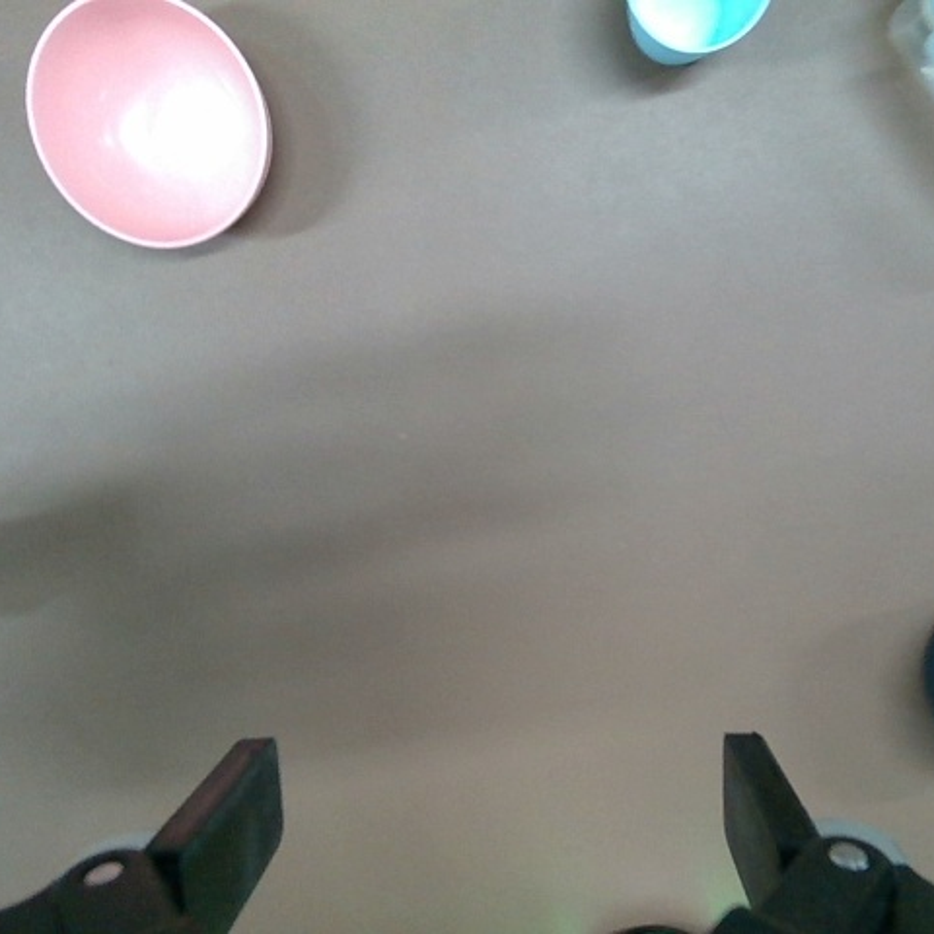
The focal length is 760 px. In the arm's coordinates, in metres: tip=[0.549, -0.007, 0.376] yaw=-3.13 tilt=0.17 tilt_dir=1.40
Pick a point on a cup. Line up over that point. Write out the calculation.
Cup: pixel (674, 30)
Spot straight below the gripper: (551, 401)
Error right in the image ≈ 0.078 m
Error up in the image ≈ 0.230 m
Image right, in the arm's axes = (cos(yaw), sin(yaw)) = (cos(-3.13), sin(-3.13)) = (-1.000, -0.012)
Image up, in the arm's axes = (-sin(yaw), cos(yaw)) = (0.012, -1.000)
Move = error right × image right + error up × image up = 0.078 × (-1.000, -0.012) + 0.230 × (0.012, -1.000) = (-0.075, -0.231) m
New position = tip + move = (0.549, -0.007) + (-0.075, -0.231) = (0.474, -0.238) m
Length of the move = √((-0.075)² + (-0.231)²) = 0.243 m
Lined up before moving (within 0.02 m)? 0.243 ≥ 0.02, so no
